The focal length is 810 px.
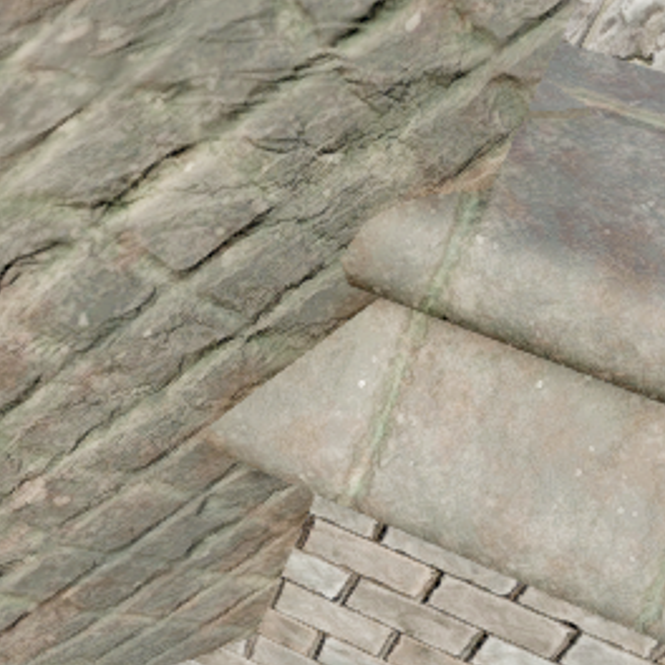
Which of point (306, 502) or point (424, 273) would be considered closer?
point (424, 273)

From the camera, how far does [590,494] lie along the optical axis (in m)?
1.27

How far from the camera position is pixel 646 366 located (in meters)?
1.16

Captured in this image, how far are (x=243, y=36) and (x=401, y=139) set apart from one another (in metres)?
0.30

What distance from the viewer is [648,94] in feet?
5.66

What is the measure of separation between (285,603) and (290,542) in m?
0.22

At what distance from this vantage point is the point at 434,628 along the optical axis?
69.8 inches

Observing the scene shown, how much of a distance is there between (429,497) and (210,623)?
77 cm

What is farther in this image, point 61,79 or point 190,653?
point 190,653

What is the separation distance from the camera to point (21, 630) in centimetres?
142

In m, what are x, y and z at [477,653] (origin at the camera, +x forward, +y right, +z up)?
(1.78, 0.28, -0.66)

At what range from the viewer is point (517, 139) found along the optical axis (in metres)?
1.39

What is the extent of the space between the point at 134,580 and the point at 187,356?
0.59m

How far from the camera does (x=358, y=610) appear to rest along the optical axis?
181 centimetres

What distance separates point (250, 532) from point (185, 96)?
997 mm

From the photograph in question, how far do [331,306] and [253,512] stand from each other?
0.52m

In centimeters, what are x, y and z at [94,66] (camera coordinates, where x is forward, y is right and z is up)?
(76, -24, 26)

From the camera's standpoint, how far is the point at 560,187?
1292 millimetres

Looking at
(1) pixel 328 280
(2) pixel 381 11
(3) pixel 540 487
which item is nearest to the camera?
(2) pixel 381 11

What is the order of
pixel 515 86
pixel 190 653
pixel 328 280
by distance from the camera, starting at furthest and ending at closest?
1. pixel 190 653
2. pixel 328 280
3. pixel 515 86

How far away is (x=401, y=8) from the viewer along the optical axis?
91 centimetres

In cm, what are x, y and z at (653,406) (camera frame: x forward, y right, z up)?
(127, 45, -10)

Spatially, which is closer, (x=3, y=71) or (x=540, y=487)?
(x=3, y=71)
